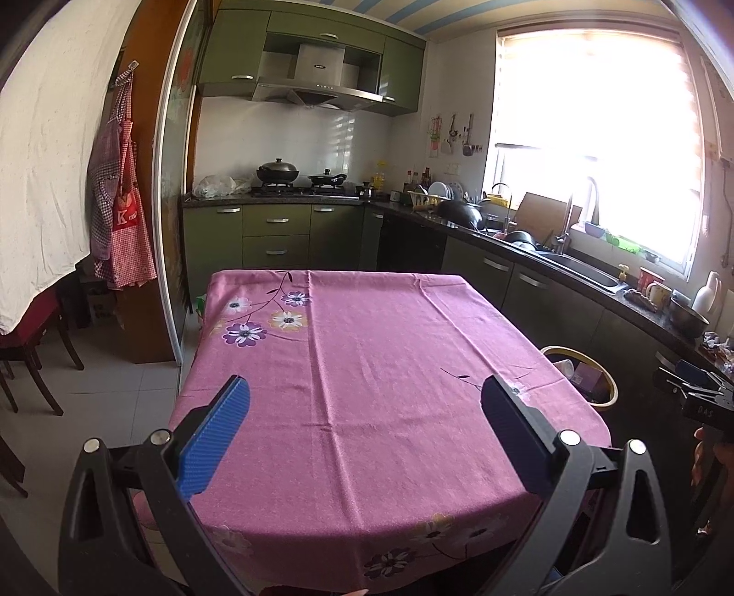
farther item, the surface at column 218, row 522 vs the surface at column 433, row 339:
the surface at column 433, row 339
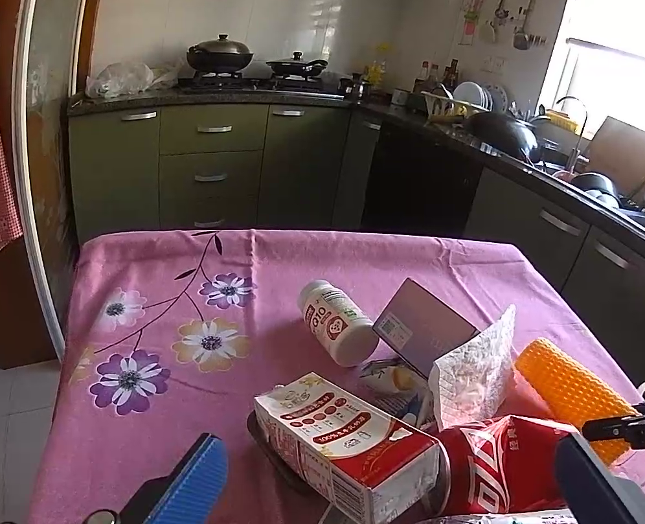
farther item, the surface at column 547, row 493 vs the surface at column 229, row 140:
the surface at column 229, row 140
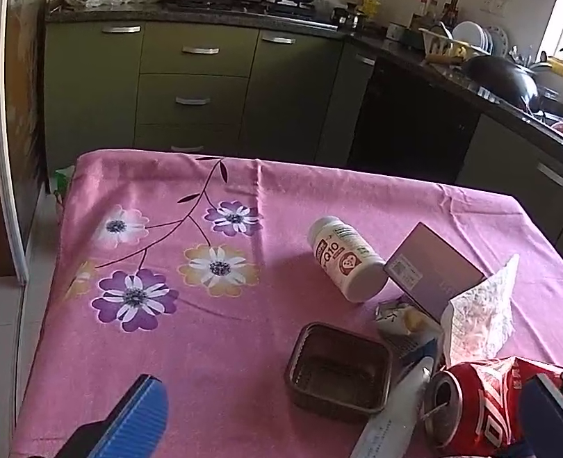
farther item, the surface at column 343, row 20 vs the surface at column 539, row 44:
the surface at column 343, row 20
